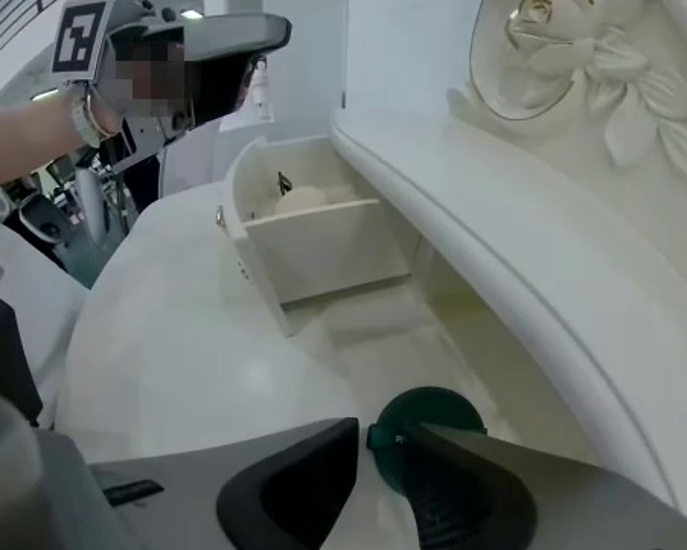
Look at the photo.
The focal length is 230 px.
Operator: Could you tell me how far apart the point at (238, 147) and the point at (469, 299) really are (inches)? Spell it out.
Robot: Thirty-six inches
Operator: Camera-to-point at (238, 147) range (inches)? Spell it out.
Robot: Thirty inches
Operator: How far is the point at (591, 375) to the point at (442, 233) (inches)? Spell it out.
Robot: Two inches
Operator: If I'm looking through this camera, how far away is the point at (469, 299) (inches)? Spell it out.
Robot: Six inches
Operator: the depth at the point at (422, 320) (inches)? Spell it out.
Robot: Five inches
